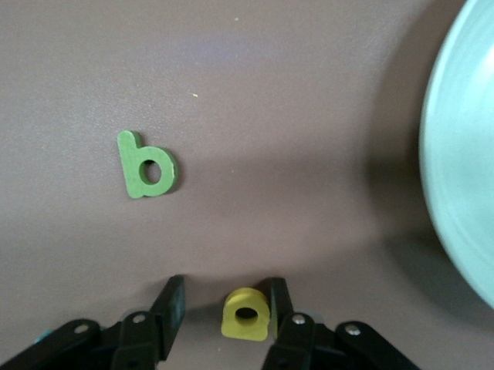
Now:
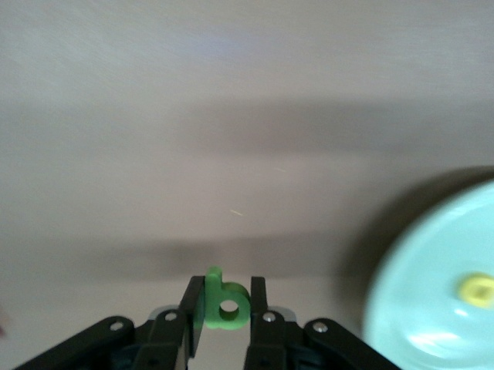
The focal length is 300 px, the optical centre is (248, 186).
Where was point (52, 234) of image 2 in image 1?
out of view
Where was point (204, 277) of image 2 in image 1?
on the gripper
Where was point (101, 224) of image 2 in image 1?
[28, 155]
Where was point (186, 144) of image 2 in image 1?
[111, 16]
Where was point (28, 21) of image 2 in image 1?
out of view
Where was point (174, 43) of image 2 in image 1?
out of view
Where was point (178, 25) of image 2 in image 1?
out of view
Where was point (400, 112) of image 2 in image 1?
out of view
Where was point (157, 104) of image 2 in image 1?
out of view
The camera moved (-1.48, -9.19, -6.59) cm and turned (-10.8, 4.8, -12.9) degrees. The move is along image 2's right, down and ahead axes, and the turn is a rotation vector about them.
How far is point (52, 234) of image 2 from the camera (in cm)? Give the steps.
Match in image 1: out of view, so can't triangulate
Depth by eye ≈ 19.7 cm
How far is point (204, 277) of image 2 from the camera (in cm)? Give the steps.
Match in image 1: it moves with the camera, so can't triangulate
Depth by eye ≈ 15.6 cm
